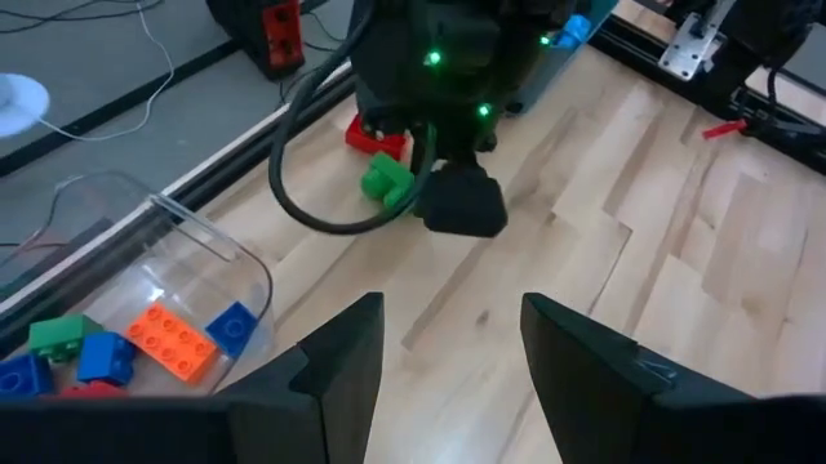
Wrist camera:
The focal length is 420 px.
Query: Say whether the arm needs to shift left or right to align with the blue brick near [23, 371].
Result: Left
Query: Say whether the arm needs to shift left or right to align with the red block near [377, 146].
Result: Left
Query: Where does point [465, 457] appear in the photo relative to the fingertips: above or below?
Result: Below
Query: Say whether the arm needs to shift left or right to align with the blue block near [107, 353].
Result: Left
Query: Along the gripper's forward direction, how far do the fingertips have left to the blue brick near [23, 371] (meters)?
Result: 0.147 meters
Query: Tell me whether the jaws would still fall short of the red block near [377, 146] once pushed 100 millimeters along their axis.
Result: Yes
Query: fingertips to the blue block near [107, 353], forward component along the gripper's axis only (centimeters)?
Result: 15.5 centimeters
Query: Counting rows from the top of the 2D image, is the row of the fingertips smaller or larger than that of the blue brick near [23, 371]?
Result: Smaller
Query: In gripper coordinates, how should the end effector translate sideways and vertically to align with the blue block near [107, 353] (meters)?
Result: Left by 0.235 meters, then down by 0.127 meters
